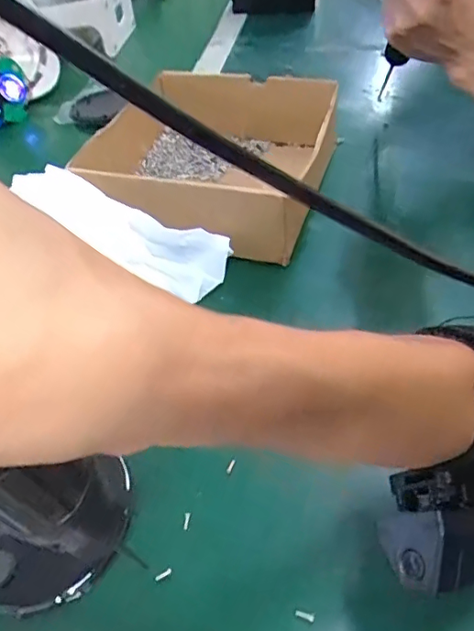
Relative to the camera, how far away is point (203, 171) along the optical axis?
55.9 centimetres

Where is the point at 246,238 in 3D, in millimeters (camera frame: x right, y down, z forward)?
(8, -63, 445)

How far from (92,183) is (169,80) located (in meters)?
0.202

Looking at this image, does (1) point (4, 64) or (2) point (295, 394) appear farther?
(1) point (4, 64)

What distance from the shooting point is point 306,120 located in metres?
0.558

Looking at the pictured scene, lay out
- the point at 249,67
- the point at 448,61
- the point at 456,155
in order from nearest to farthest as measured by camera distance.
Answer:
1. the point at 448,61
2. the point at 456,155
3. the point at 249,67

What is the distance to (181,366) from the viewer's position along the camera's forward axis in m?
0.128

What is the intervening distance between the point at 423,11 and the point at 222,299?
0.273 m

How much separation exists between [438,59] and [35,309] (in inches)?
18.79

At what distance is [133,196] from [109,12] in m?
0.515

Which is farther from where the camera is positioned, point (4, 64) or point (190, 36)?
point (190, 36)

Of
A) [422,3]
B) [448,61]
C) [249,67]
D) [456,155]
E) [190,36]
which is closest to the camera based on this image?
[422,3]

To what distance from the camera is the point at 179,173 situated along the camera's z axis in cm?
56.4

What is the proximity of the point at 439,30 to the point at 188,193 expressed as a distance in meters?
0.242

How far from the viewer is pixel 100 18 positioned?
784 mm

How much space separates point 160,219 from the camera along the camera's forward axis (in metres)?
0.441

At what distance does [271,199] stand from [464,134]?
0.234 meters

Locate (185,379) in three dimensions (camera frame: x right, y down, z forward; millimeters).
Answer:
(-12, 15, 128)

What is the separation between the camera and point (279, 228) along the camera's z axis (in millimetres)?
429

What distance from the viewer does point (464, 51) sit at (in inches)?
18.03

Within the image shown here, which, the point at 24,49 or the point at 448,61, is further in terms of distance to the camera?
the point at 24,49

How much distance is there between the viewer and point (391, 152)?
1.927 ft

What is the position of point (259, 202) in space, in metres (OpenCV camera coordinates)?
(0.018, -0.086, 0.415)
